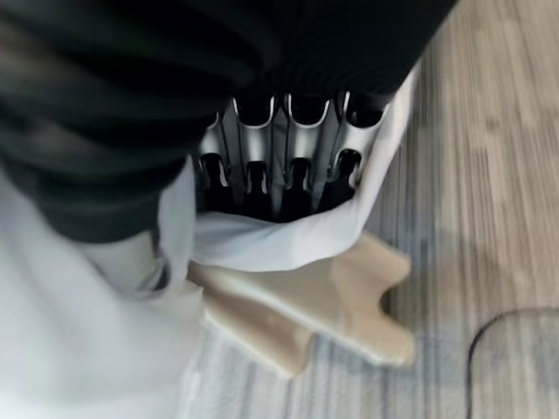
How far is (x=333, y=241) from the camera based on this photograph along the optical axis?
0.380 ft

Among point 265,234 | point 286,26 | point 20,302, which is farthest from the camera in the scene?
point 265,234

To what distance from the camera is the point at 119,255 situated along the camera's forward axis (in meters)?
0.084

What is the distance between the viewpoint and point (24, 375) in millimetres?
84

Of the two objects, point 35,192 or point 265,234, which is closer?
point 35,192

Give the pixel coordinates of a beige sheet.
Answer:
(324, 305)

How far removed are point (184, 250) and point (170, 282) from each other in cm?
1.3

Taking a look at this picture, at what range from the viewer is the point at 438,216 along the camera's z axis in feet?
1.740

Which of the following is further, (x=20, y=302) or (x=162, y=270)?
(x=162, y=270)

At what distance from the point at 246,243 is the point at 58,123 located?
79mm

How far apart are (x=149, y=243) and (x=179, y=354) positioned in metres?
0.054

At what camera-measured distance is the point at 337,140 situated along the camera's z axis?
0.329 feet

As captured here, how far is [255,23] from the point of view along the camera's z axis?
5.2cm

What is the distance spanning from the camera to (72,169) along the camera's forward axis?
61 mm

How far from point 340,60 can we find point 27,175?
77 millimetres

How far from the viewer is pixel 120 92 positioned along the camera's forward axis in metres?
0.052

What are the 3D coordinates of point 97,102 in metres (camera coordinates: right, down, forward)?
(-0.031, -0.022, 0.051)

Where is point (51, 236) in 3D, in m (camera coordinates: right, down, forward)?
(-0.058, 0.004, 0.075)
